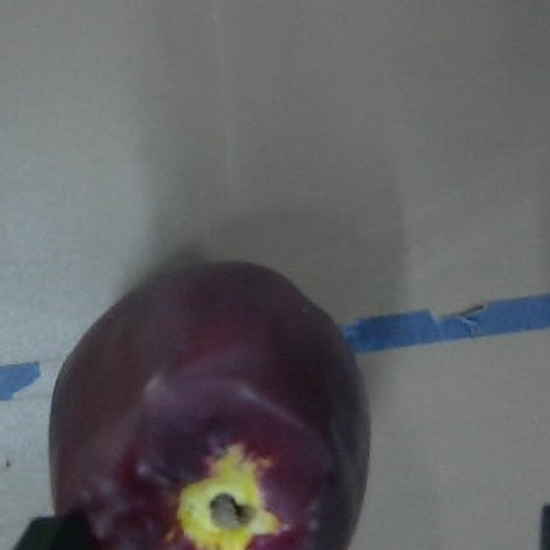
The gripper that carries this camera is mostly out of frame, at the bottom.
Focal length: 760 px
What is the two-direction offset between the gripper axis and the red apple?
1.8 cm to the left, 2.6 cm up
